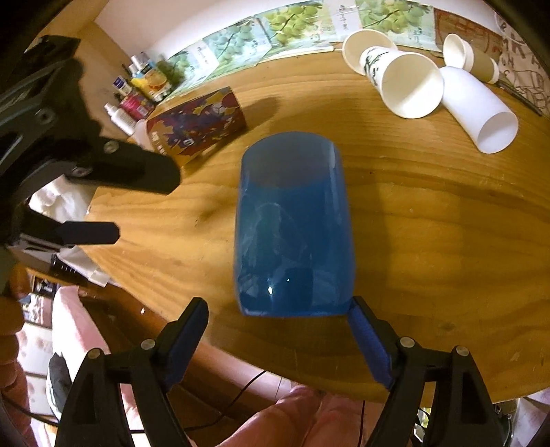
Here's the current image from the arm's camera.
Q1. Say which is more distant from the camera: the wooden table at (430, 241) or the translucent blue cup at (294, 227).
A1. The wooden table, it's more distant.

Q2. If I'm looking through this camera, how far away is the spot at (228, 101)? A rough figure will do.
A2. 0.18 m, roughly.

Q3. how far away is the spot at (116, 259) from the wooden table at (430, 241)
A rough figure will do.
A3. Around 0.36 m.

